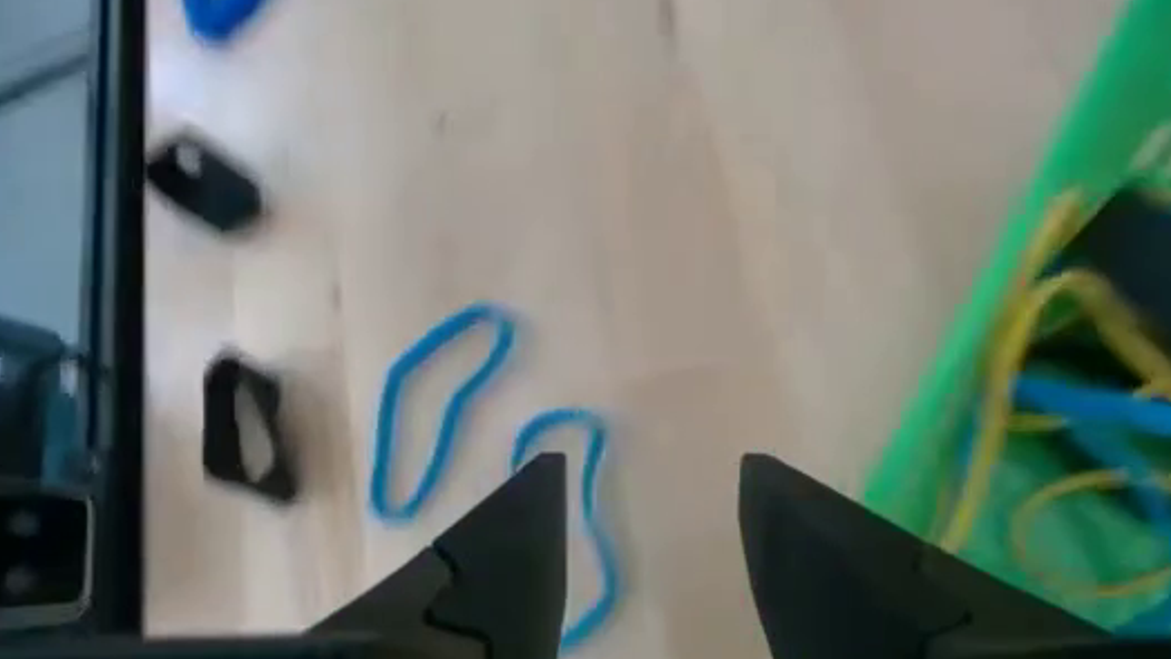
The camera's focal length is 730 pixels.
Not the length, the width: how wide is the black clips at <246, 423>?
(A) 3.9 inches
(B) 1.0 inches
(C) 7.5 inches
(D) 2.0 inches
B
The black clips at <246, 423>: how long?
(A) 3.0 inches
(B) 1.7 inches
B
Please tell me the depth of the black clips at <246, 423> as seen from the camera.
(A) 9.7 inches
(B) 4.9 inches
(C) 3.5 inches
(D) 6.9 inches
A
